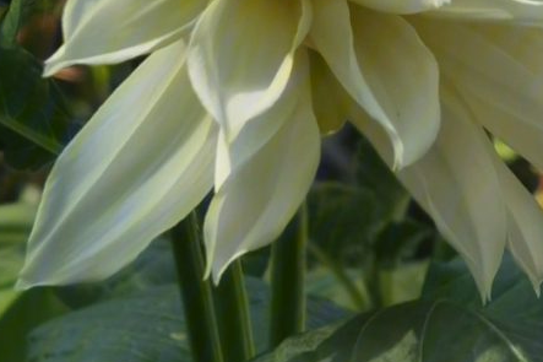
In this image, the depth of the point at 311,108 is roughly 60.7 centimetres.
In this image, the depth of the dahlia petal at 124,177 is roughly 59.4 centimetres.
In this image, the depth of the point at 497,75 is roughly 61.6 centimetres.
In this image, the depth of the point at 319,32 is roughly 60.3 centimetres.
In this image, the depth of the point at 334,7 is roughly 60.1 centimetres.
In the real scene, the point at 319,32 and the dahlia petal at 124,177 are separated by 5.3 centimetres, point to point.
